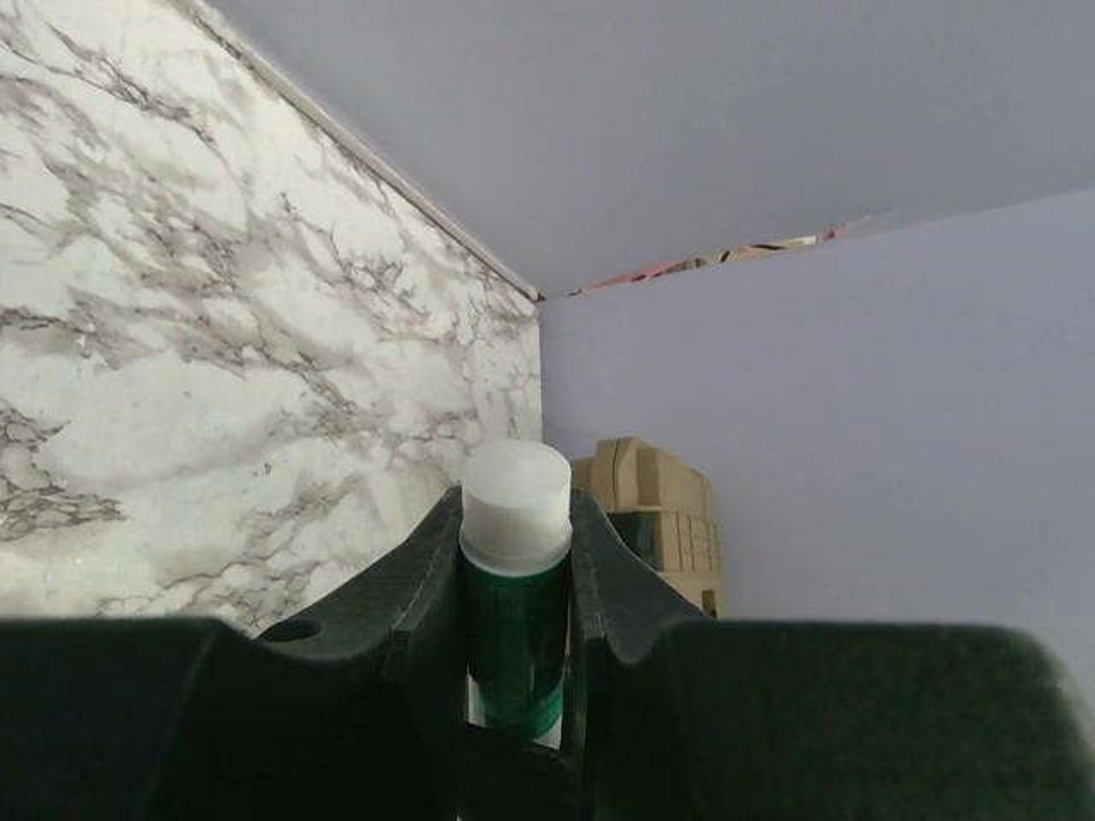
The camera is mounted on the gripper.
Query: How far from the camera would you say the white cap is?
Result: 11 cm
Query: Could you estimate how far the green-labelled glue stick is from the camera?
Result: 11 cm
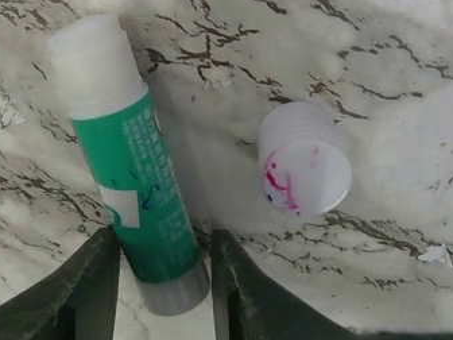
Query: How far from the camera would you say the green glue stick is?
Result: 11 cm
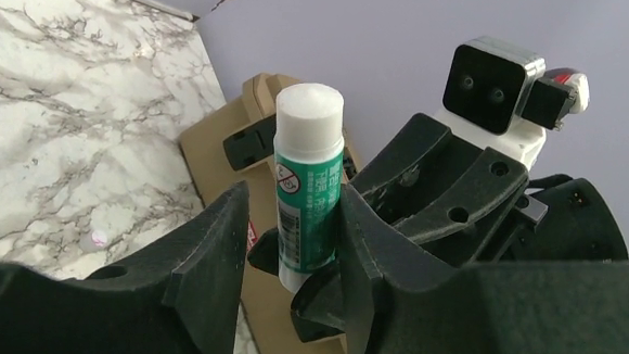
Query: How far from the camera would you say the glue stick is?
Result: 11 cm
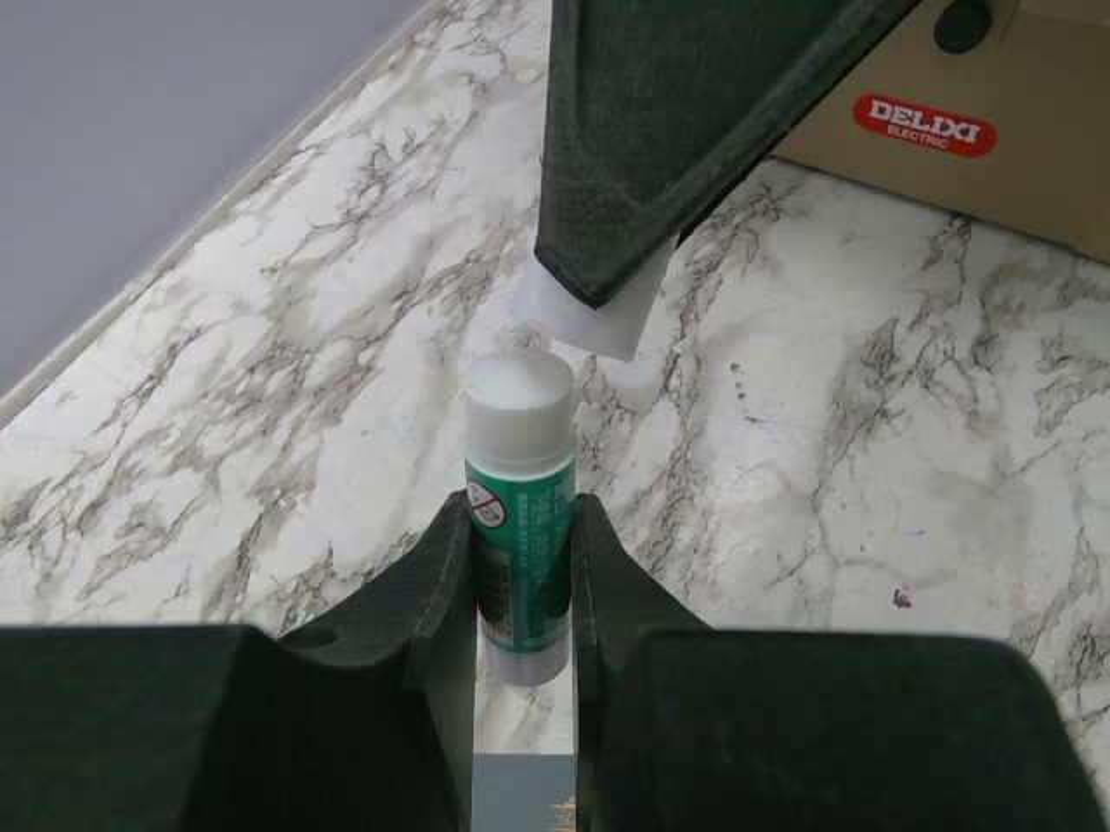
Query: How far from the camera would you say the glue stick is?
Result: 11 cm
